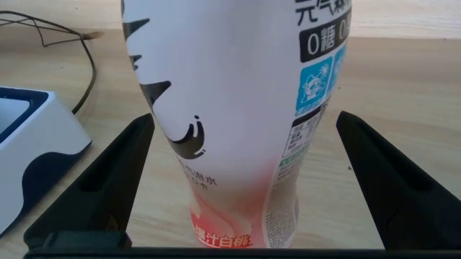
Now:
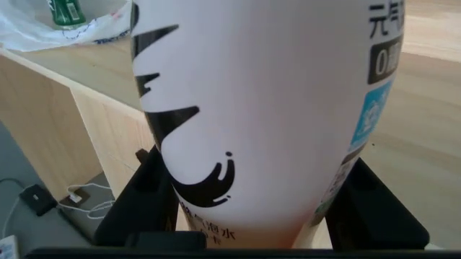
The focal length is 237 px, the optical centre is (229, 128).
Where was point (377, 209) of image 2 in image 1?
on the gripper
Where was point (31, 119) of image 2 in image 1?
out of view
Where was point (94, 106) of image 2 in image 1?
out of view
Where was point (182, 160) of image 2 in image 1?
moved
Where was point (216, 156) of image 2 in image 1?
moved
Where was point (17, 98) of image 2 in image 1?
out of view
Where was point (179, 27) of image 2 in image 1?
moved
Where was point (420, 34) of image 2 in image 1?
[370, 14]
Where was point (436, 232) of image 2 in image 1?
out of view
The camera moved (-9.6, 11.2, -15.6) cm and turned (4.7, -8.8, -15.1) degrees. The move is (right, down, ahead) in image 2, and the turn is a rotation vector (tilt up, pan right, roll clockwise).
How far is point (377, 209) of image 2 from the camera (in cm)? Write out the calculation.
Same point in image 1: it moves with the camera, so can't triangulate
Depth by eye ~ 7.0 cm
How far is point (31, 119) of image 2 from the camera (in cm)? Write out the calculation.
Same point in image 1: out of view, so can't triangulate
Depth by eye ~ 99.7 cm
